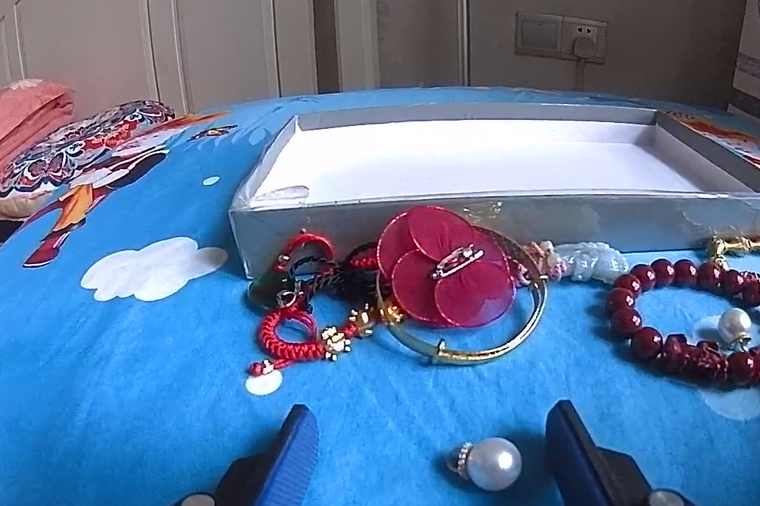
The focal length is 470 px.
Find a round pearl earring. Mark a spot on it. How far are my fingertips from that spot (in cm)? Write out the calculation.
Where the fingertips would meet: at (431, 421), depth ≈ 13.1 cm
Round pearl earring: at (491, 462), depth ≈ 11.0 cm
Forward = object depth - fingertip depth = 11.0 - 13.1 = -2.1 cm
Right of the fingertips ≈ 1.5 cm
Down from the fingertips ≈ 0.5 cm
Distance = √(forward² + right² + down²) = √((-2.1)² + 1.5² + 0.5²) = 2.6 cm
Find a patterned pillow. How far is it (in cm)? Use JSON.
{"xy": [74, 147], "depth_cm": 53.5}
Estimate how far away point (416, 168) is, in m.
0.29
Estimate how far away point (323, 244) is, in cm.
18.3
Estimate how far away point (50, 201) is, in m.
0.30
